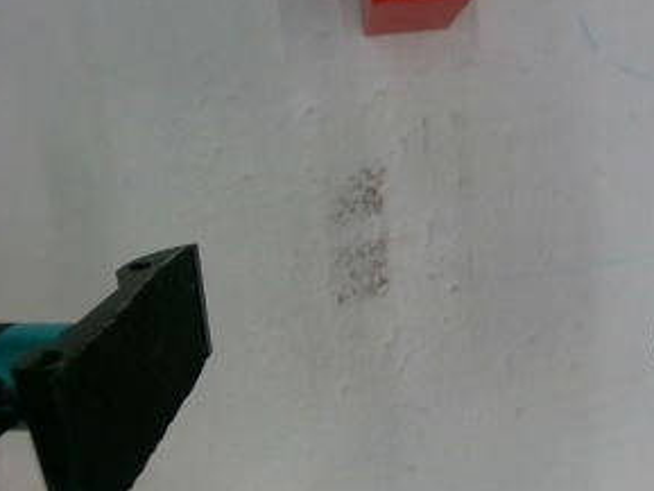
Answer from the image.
(1) So is the red block further from the camera than 30 centimeters, would you say?
Solution: no
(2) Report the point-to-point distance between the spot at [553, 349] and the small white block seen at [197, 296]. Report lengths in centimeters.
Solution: no small white block in this image
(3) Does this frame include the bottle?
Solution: no
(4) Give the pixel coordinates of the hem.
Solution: not in view
(5) Where along the depth axis is the spot at [603, 116], counting from the camera? Report lengths in centimeters.
Solution: approx. 18.2 centimeters
